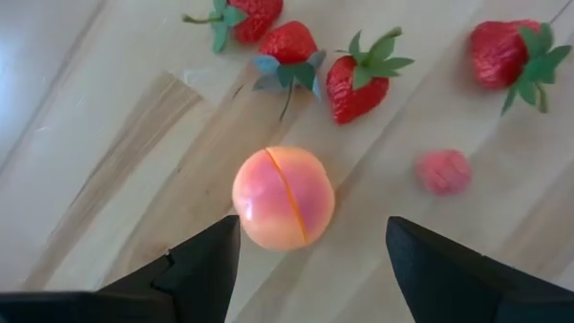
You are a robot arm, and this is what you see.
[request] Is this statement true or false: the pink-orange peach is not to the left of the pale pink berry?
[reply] false
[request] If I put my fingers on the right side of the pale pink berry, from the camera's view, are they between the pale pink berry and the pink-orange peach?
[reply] no
